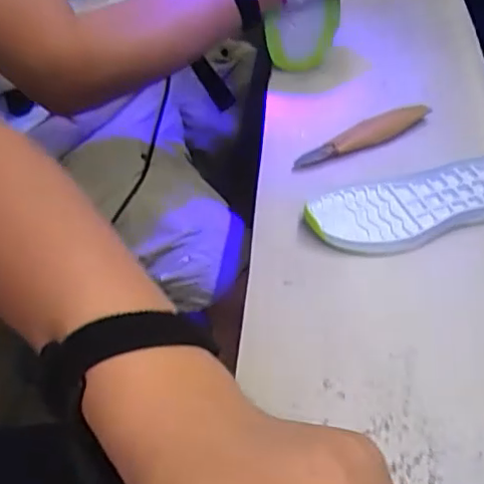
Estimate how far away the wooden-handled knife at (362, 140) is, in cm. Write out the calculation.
Edges: (294, 161), (431, 110)
Real size across the view ≈ 15.0 cm
Apparent size = √((431 − 294)² + (161 − 110)²) = 146 px
Focal length ≈ 600 px
Distance from the camera = focal length × real size ÷ apparent size = 600 × 15.0 ÷ 146 = 61.6 cm
